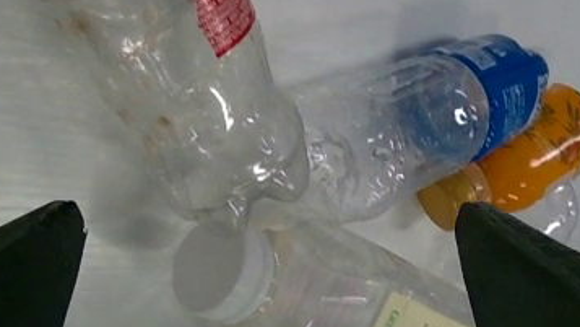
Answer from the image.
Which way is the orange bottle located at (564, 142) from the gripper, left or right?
right
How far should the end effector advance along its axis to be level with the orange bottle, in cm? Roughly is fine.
16 centimeters
